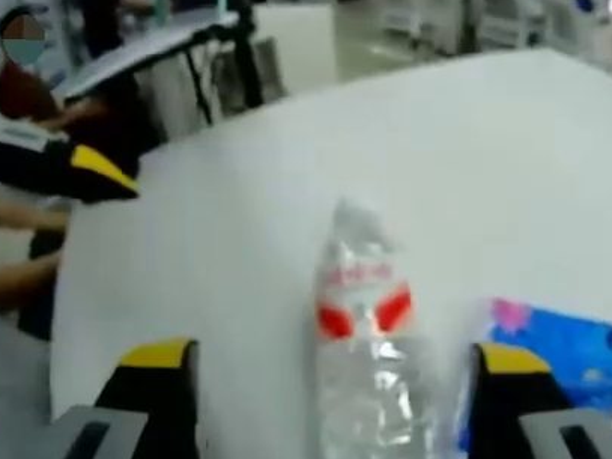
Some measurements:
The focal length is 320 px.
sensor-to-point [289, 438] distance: 5.8 inches.
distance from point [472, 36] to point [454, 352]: 122.4 inches.
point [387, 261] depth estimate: 6.2 inches.
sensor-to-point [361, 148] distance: 13.2 inches.
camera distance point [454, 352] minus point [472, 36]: -81.8 inches.
